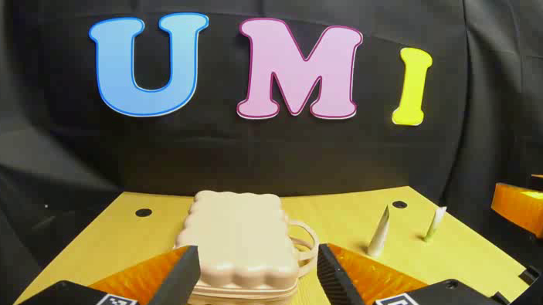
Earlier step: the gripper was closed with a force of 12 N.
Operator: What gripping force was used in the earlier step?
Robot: 12 N
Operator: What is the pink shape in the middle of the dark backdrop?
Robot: The letter M
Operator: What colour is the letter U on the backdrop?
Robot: The letter U is blue.
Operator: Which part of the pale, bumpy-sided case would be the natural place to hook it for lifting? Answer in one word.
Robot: Handle
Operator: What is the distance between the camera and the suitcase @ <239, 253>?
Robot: 0.374 m
